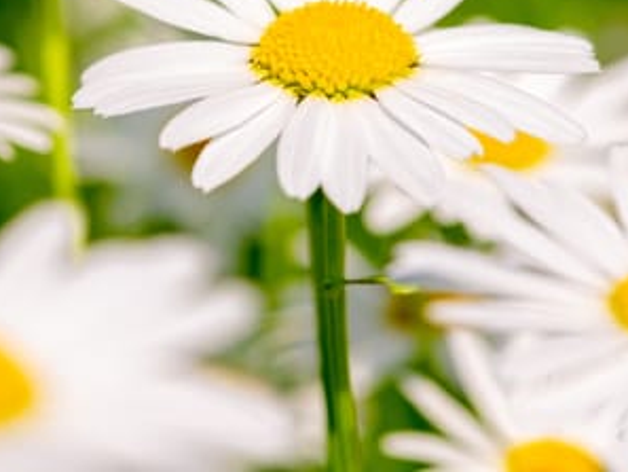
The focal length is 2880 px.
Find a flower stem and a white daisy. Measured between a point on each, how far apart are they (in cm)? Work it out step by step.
Flower stem: at (58, 26), depth ≈ 36.7 cm
White daisy: at (328, 56), depth ≈ 31.5 cm
Offset across the image ≈ 3.4 cm
Depth offset = 36.7 − 31.5 = 5.2 cm
Total distance = √(offset across the image² + depth offset²) = √(3.4² + 5.2²) = 6.2 cm
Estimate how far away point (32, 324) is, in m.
0.262
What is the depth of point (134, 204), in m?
0.479
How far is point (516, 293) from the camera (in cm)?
29.1
